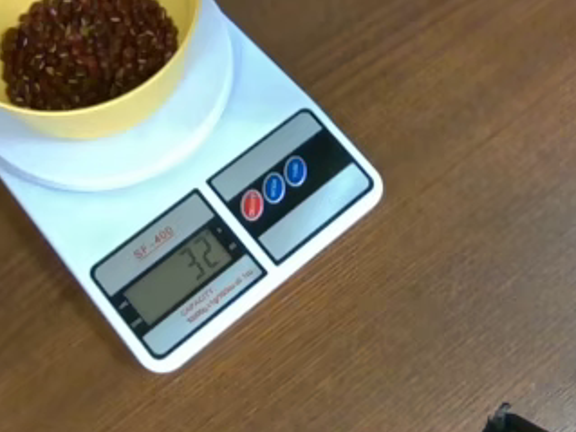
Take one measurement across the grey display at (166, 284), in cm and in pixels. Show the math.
True span ≈ 5.2 cm
Edge pixels: (135, 309), (219, 243)
Span in the image = sqrt((219 - 135)^2 + (309 - 243)^2) = 107 px
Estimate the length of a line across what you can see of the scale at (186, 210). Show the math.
True span ≈ 15.2 cm
Edge pixels: (51, 245), (279, 67)
Span in the image = sqrt((279 - 51)^2 + (245 - 67)^2) = 289 px
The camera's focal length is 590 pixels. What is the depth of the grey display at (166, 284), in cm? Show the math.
Distance = focal length * true span / span in the image = 590 * 5.2 / 107 = 28.7 cm
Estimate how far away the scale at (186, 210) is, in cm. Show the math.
Distance = focal length * true span / span in the image = 590 * 15.2 / 289 = 31.0 cm
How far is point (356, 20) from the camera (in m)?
0.354
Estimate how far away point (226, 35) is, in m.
0.311
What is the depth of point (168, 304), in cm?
28.2
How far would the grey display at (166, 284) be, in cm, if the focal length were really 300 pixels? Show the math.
Distance = focal length * true span / span in the image = 300 * 5.2 / 107 = 14.6 cm
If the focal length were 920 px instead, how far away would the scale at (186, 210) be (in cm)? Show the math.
Distance = focal length * true span / span in the image = 920 * 15.2 / 289 = 48.4 cm
